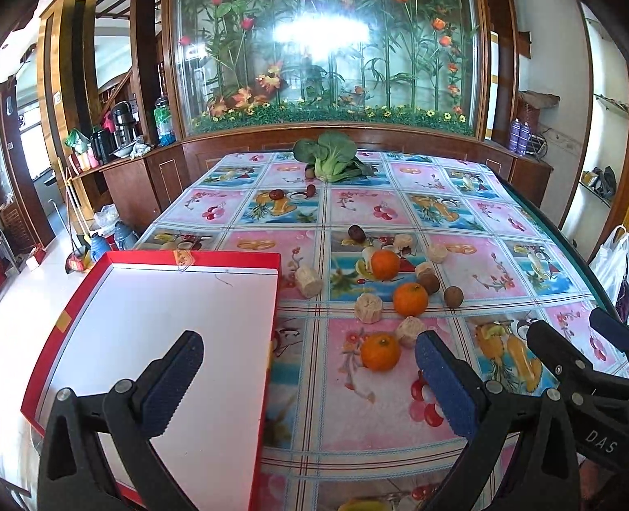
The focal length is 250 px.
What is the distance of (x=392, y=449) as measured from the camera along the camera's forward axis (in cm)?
13.6

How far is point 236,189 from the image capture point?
1.612 feet

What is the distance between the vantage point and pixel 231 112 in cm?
119.5

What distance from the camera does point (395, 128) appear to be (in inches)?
46.88

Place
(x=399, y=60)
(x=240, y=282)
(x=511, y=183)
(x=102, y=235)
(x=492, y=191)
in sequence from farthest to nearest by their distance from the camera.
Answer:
(x=102, y=235)
(x=511, y=183)
(x=399, y=60)
(x=492, y=191)
(x=240, y=282)

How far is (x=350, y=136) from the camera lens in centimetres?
123.8

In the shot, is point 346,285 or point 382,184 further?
point 382,184

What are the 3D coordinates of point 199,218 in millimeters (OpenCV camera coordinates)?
(-197, -64, 397)

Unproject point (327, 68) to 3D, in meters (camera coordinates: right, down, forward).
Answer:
(0.075, -1.011, 1.083)

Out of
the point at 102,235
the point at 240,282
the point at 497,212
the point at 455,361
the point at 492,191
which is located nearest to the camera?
the point at 455,361

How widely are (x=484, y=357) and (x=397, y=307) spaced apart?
0.349ft

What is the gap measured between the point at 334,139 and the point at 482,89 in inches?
52.26

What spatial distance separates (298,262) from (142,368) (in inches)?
8.49

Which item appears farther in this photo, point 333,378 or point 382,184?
point 382,184

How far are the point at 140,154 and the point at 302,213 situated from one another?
131.6 cm

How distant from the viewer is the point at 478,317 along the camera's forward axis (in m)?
0.226

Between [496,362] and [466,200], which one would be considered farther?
[466,200]

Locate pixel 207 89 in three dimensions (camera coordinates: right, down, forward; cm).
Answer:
(-60.8, -96.6, 112.4)

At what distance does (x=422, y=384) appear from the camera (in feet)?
0.582

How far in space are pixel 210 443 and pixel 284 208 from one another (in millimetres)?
358

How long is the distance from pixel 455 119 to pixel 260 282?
153.1 centimetres

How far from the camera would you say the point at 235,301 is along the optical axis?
25.1 centimetres

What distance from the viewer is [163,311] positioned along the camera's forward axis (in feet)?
0.759
